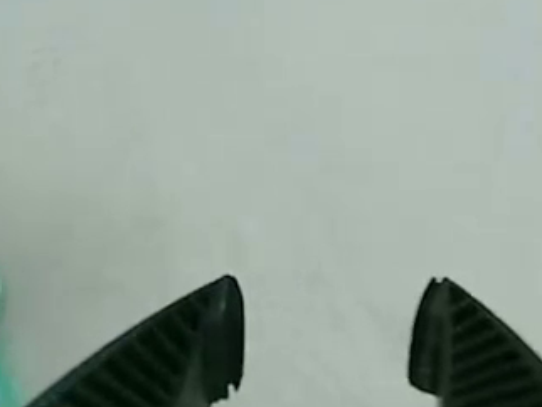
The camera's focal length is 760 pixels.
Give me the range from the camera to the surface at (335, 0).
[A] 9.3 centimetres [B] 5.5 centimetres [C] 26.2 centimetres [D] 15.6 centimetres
[C]
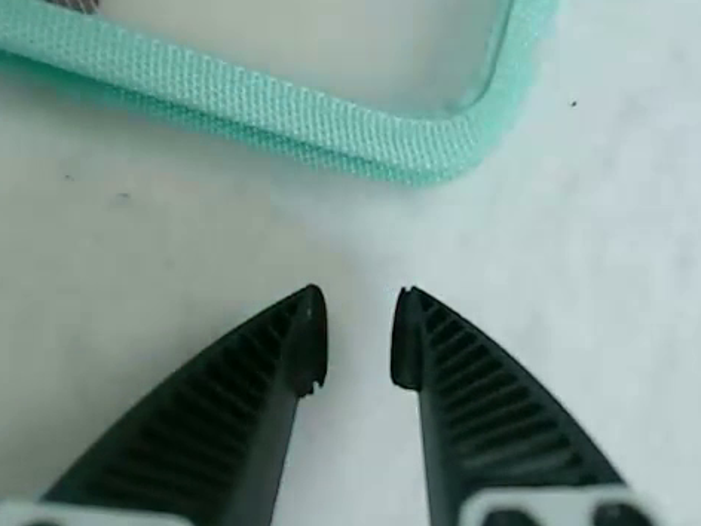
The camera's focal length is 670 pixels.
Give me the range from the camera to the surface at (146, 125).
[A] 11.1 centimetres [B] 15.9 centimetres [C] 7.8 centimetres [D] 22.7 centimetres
[B]
